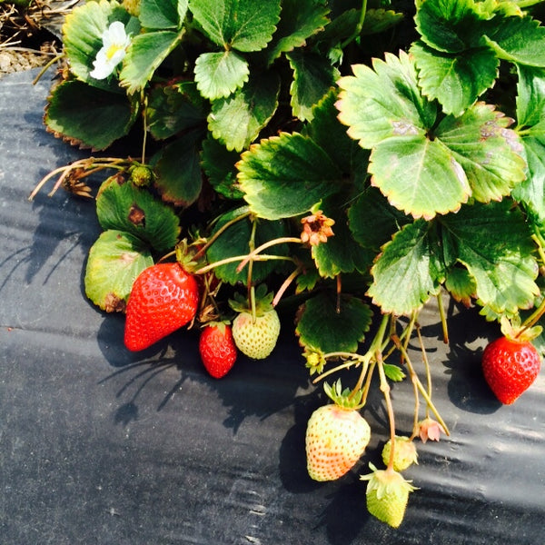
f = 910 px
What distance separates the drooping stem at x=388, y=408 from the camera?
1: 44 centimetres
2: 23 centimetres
1
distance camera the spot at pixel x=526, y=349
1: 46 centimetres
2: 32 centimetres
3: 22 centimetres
1
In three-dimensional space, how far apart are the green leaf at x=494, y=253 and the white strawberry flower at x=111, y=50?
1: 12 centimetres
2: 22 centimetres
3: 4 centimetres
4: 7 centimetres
2
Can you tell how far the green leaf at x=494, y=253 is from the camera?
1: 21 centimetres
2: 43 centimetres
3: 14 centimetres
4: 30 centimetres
2
